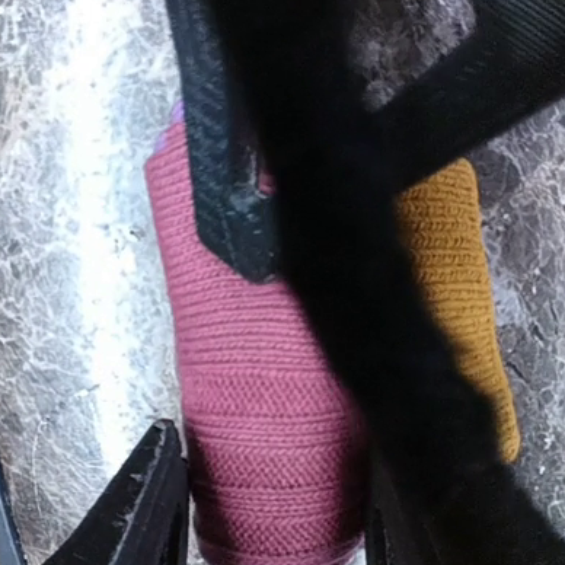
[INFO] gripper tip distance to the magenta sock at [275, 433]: 0.3 cm
